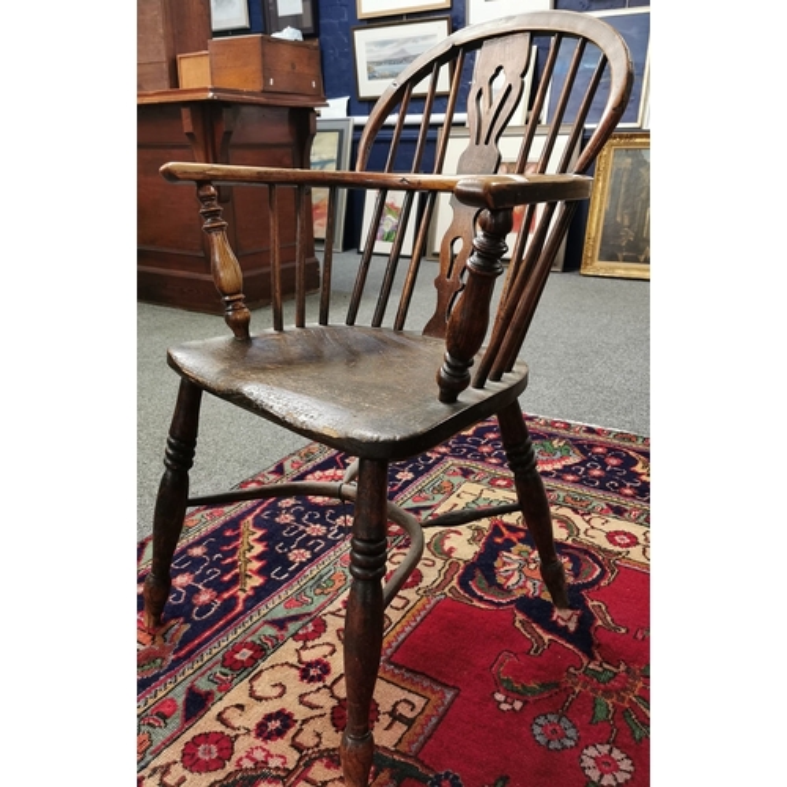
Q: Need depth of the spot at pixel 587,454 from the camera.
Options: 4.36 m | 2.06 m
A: 2.06 m
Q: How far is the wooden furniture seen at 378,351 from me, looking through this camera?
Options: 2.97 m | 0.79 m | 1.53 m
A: 1.53 m
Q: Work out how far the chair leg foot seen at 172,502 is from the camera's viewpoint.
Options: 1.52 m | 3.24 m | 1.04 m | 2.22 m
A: 1.52 m
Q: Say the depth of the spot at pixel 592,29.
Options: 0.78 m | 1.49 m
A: 1.49 m
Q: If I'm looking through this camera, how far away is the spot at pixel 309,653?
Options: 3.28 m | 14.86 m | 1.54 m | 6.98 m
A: 1.54 m
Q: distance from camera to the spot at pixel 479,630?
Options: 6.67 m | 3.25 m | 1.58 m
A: 1.58 m
